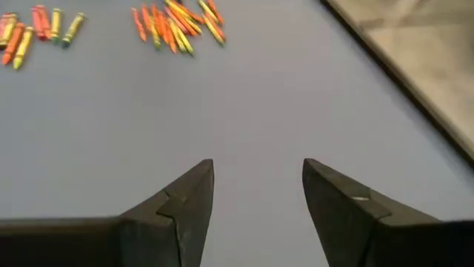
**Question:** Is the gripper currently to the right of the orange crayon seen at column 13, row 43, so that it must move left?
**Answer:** Yes.

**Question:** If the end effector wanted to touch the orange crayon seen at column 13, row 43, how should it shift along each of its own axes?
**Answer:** 34.2 cm to the left, then 5.3 cm up, then 28.2 cm forward.

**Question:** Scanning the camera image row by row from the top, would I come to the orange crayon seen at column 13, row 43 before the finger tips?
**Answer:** Yes.

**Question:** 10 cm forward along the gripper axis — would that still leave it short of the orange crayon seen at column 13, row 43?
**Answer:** Yes.

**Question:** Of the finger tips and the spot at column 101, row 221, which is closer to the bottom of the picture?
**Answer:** The spot at column 101, row 221.

